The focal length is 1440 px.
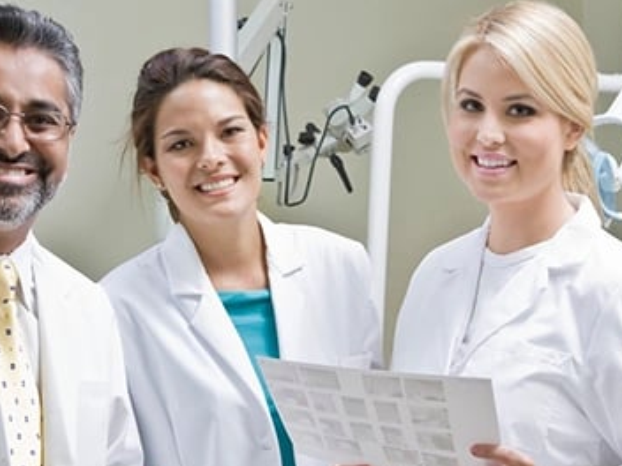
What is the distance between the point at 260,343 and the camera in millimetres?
2032

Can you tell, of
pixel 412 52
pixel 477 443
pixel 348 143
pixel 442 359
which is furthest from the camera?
pixel 412 52

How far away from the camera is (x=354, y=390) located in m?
1.60

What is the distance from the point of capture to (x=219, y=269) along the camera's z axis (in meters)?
2.07

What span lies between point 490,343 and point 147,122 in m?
0.59

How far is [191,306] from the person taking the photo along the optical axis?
78.6 inches

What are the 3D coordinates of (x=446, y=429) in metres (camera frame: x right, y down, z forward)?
(0.14, 0.21, 1.54)

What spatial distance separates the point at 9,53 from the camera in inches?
63.6

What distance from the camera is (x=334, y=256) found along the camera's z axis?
6.94 feet

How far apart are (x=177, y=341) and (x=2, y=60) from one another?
0.53 metres

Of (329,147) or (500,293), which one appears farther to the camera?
(329,147)

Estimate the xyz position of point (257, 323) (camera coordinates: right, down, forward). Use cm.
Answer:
(-8, 13, 205)

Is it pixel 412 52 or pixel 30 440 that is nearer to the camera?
pixel 30 440

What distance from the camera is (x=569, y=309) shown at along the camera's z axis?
5.62 ft

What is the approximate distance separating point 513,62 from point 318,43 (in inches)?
73.2

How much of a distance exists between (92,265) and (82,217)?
11 cm

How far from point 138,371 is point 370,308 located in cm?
36

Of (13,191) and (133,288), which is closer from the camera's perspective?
(13,191)

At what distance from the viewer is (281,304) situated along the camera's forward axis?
2.02 metres

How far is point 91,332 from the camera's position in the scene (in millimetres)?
1750

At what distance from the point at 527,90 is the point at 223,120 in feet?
1.45

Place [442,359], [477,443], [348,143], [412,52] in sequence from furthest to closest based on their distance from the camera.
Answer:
[412,52] → [348,143] → [442,359] → [477,443]

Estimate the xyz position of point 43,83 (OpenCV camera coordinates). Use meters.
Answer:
(-0.30, -0.17, 1.63)
